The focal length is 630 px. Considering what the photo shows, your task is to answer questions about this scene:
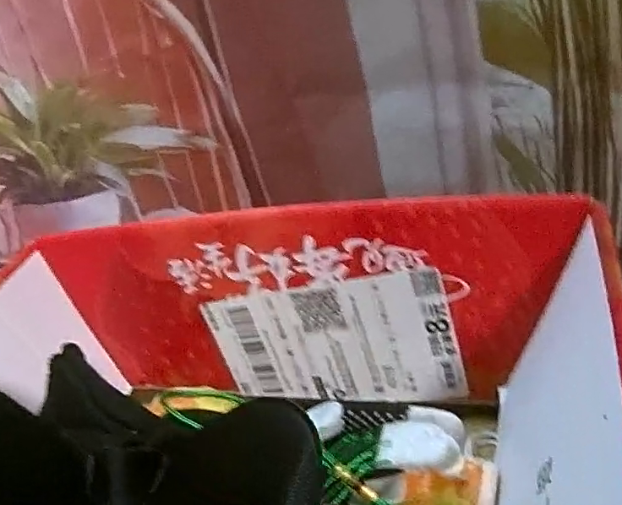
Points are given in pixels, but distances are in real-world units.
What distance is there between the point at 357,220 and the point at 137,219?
15.20 inches

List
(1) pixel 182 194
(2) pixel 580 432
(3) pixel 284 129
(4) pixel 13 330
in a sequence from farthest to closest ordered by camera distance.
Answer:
(1) pixel 182 194
(3) pixel 284 129
(4) pixel 13 330
(2) pixel 580 432

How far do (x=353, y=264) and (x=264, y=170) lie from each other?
0.895 ft

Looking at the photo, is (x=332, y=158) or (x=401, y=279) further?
(x=332, y=158)

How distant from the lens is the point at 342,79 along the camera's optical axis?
1.619 ft

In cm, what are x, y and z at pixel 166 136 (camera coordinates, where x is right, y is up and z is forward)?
(-13.1, 10.9, 56.4)

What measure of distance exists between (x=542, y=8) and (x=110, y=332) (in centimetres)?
37.4

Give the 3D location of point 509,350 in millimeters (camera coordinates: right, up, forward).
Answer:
(99, -46, 300)

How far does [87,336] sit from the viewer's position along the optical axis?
0.376 m

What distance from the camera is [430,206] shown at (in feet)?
0.908

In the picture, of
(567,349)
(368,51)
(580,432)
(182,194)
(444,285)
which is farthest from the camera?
(182,194)

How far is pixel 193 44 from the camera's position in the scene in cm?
50.8

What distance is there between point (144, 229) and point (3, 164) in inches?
15.61

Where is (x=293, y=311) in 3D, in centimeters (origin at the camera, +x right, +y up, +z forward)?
(-0.9, -3.0, 32.6)

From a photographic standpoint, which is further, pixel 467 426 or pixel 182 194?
pixel 182 194

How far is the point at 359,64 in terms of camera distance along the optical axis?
0.484m

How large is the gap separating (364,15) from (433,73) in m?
0.068

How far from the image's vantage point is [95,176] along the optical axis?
60.9 centimetres

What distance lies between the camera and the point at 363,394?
341 millimetres

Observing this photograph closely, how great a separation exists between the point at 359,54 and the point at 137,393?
0.990 feet

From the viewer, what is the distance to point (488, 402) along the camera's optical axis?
319 mm

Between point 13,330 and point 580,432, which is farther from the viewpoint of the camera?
point 13,330

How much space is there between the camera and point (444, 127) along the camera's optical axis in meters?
0.492
